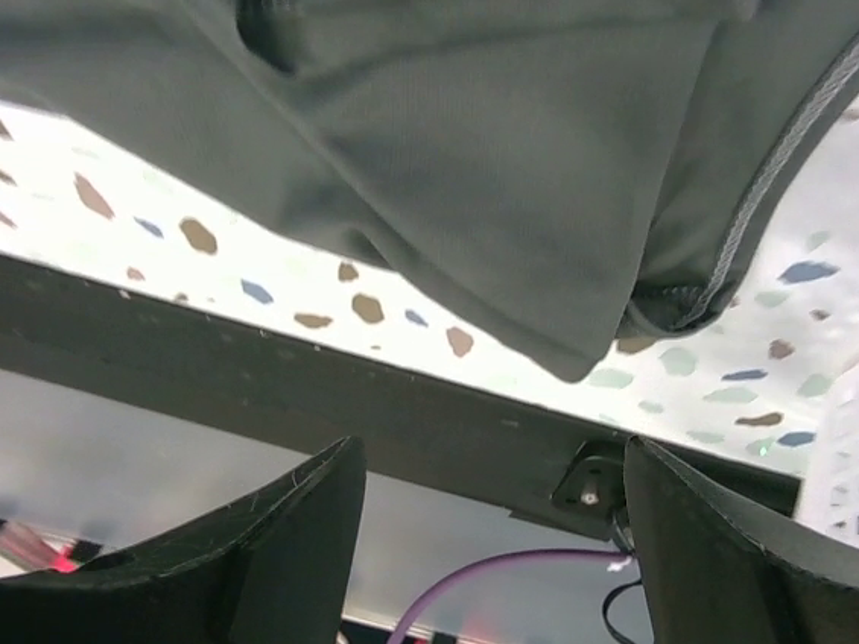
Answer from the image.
how far ahead along the gripper direction is the grey cloth @ (x=549, y=160) -> 66 millimeters
Which direction and how far sideways to align the fingertips with the grey cloth @ (x=549, y=160)? -> Right by 15 millimeters
